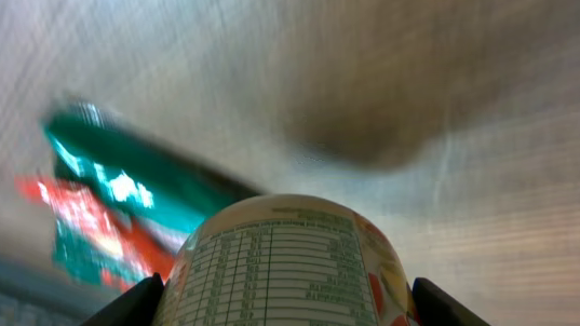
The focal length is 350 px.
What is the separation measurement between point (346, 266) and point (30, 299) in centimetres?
54.8

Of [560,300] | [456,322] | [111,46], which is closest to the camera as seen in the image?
[456,322]

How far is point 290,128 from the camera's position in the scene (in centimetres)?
10.8

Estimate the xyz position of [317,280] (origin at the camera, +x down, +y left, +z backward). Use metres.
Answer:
(0.022, -0.005, -0.065)

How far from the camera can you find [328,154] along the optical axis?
0.113 meters

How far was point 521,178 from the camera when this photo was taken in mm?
100

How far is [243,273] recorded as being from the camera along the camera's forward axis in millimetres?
67

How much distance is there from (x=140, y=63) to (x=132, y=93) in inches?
0.64

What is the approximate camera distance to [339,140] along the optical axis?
107 millimetres

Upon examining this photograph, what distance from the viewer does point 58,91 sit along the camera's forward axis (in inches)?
4.86

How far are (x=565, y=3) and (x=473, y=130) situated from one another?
0.113 ft

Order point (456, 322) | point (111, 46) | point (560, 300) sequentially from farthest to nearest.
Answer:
point (560, 300)
point (111, 46)
point (456, 322)

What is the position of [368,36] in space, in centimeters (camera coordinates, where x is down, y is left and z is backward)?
(-2.8, -1.7, -7.6)

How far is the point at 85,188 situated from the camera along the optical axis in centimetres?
13.8

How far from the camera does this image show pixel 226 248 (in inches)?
2.88

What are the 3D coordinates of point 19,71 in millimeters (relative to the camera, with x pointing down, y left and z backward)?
(-32, 94, -120)

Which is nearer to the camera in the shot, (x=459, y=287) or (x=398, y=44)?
(x=398, y=44)

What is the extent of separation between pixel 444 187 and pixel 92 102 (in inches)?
4.88

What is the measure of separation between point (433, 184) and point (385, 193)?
1.7cm

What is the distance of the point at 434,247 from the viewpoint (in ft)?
0.481

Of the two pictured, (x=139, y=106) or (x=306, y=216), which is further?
(x=139, y=106)

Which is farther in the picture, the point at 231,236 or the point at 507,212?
the point at 507,212

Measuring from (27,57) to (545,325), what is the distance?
0.264 m
